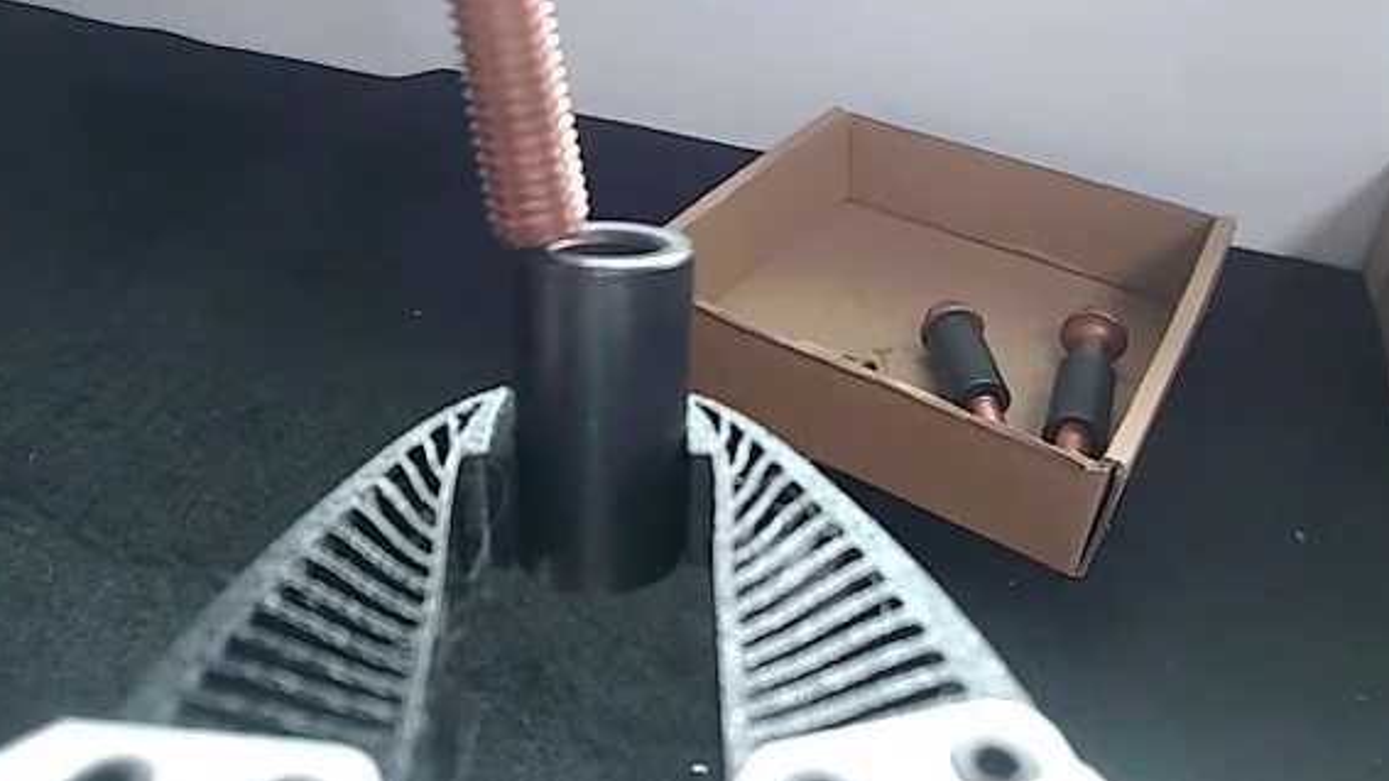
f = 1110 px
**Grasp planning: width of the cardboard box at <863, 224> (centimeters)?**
16.0 centimeters

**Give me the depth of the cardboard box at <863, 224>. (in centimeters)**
45.0 centimeters

